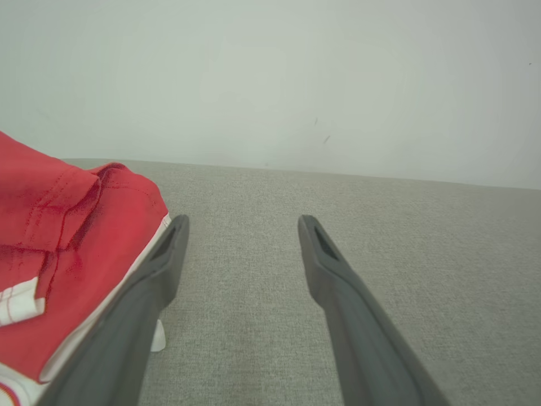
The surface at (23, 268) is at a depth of 14 centimetres.
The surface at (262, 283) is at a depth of 23 centimetres.
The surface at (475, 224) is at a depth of 35 centimetres.
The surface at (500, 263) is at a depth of 29 centimetres.
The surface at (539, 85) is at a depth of 58 centimetres.
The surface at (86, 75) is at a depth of 45 centimetres.
